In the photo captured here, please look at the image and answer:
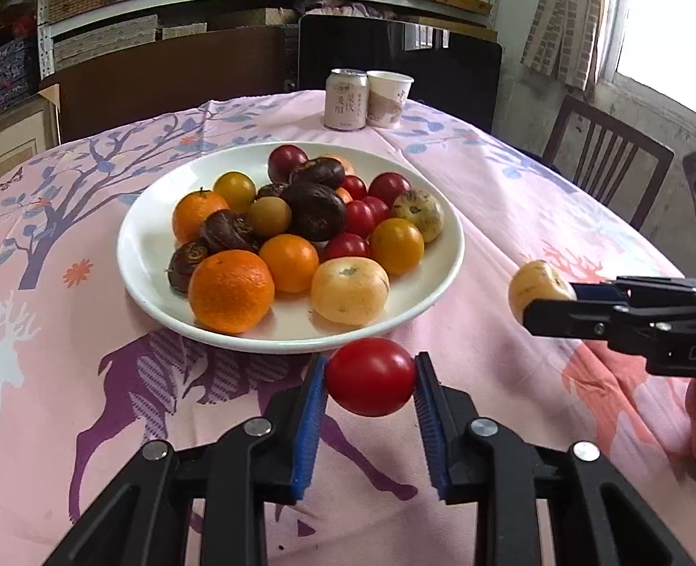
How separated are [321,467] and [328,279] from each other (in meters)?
0.097

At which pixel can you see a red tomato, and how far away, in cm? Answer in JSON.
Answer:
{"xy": [370, 376], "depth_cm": 10.6}

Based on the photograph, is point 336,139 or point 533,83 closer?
point 336,139

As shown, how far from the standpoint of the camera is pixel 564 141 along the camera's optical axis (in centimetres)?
121.8

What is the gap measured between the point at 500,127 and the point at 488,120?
128 millimetres

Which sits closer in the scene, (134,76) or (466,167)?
(466,167)

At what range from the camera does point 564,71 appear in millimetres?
1008

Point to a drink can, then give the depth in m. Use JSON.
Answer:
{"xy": [347, 99], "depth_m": 0.447}

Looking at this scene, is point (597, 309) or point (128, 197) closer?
point (597, 309)

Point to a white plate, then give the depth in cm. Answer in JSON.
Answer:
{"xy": [152, 224], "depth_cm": 23.6}

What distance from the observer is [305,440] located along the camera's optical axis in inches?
3.17

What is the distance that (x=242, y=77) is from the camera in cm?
100.3

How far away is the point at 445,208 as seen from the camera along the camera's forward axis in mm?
265

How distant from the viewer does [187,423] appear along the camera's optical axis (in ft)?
0.504

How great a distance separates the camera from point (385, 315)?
199mm

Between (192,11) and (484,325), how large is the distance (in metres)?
1.380

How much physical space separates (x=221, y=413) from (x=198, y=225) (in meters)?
0.127

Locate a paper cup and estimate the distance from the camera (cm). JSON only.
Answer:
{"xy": [388, 99], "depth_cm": 46.5}

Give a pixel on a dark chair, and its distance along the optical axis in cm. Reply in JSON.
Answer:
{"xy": [606, 171], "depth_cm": 70.7}

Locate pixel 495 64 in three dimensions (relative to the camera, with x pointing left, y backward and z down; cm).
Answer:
(-67.9, -126.1, -103.1)

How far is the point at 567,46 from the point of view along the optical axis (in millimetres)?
934

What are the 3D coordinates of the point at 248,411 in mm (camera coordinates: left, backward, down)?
(52, -163, 66)
